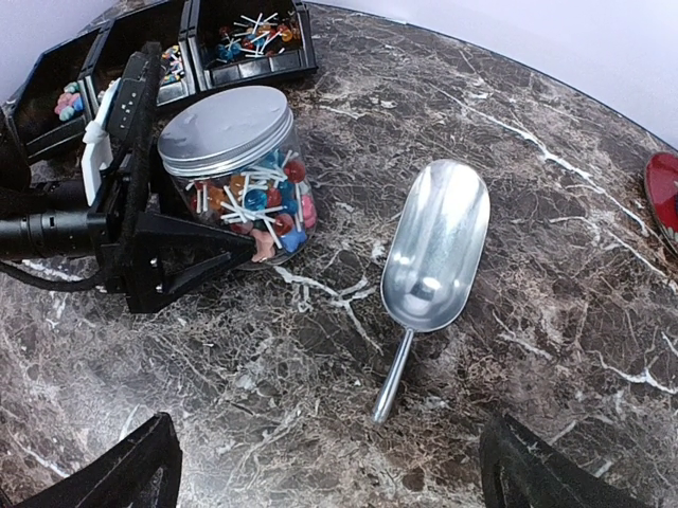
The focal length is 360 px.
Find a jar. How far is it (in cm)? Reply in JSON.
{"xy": [229, 150], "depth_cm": 18.8}
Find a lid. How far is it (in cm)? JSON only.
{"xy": [229, 129], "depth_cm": 19.7}
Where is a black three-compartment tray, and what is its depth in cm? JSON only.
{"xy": [92, 58], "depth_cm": 30.5}
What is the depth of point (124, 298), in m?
0.270
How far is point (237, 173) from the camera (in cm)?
20.0
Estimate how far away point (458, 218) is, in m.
0.220
